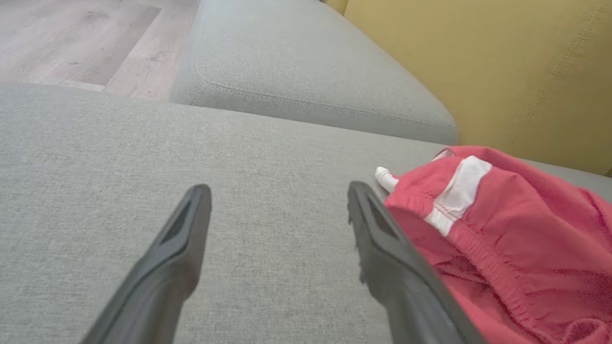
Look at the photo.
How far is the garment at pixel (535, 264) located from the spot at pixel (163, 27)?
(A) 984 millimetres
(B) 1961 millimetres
B

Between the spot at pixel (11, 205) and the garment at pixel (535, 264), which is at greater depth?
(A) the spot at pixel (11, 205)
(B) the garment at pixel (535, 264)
B

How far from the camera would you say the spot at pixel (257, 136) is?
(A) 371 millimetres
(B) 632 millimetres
A

